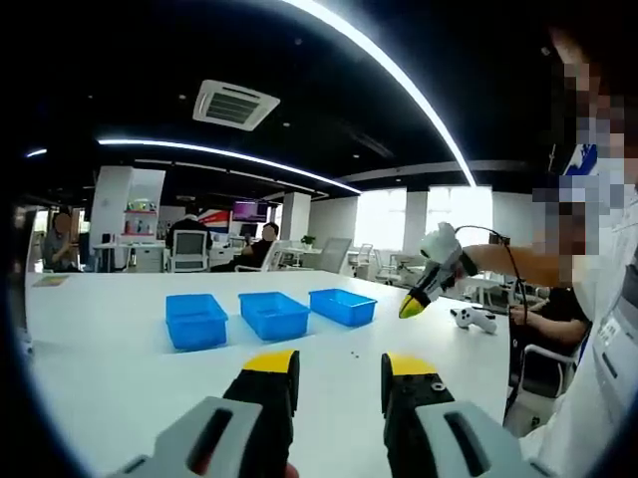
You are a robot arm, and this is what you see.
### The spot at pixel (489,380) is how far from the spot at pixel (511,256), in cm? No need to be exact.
Best guess: 24 centimeters.

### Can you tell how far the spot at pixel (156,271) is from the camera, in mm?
It's 2140 millimeters away.

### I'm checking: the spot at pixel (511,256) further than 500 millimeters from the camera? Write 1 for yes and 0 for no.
0

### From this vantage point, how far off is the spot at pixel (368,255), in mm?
Looks like 4424 millimeters.

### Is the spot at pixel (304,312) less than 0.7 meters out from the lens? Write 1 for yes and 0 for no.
1

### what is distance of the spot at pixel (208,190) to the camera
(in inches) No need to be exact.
It's about 186 inches away.

